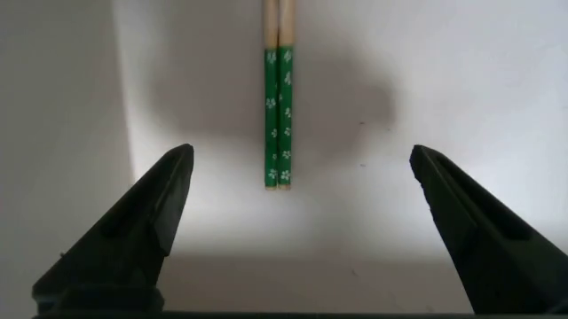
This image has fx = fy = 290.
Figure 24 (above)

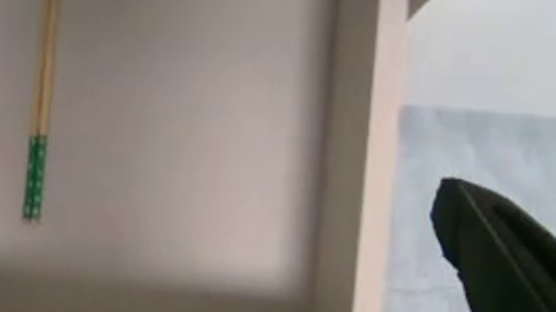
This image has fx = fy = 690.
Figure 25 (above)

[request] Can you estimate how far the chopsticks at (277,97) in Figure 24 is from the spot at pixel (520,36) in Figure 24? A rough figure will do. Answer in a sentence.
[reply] Going straight from the spot at pixel (520,36) in Figure 24 to the chopsticks at (277,97) in Figure 24 covers 139 millimetres.
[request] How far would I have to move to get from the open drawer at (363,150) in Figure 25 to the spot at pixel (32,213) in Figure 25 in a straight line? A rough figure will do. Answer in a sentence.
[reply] Going straight from the open drawer at (363,150) in Figure 25 to the spot at pixel (32,213) in Figure 25 covers 280 millimetres.
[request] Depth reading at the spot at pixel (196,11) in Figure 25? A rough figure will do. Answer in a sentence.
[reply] The camera is separated from the spot at pixel (196,11) in Figure 25 by 598 millimetres.
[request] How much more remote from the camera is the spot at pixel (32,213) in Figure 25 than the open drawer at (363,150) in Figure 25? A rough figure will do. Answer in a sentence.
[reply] The range offset of the spot at pixel (32,213) in Figure 25 beyond the open drawer at (363,150) in Figure 25 is 75 millimetres.
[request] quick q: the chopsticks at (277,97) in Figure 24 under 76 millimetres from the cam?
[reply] No.
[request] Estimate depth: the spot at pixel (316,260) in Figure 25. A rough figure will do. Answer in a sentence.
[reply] The distance between the lens and the spot at pixel (316,260) in Figure 25 is 578 millimetres.
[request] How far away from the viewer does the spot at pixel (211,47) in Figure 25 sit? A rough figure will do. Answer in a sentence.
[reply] Along the camera's viewing axis, the spot at pixel (211,47) in Figure 25 is 600 millimetres out.
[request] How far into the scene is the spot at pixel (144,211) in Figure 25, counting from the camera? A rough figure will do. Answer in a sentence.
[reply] The picture puts the spot at pixel (144,211) in Figure 25 at a depth of 582 millimetres.
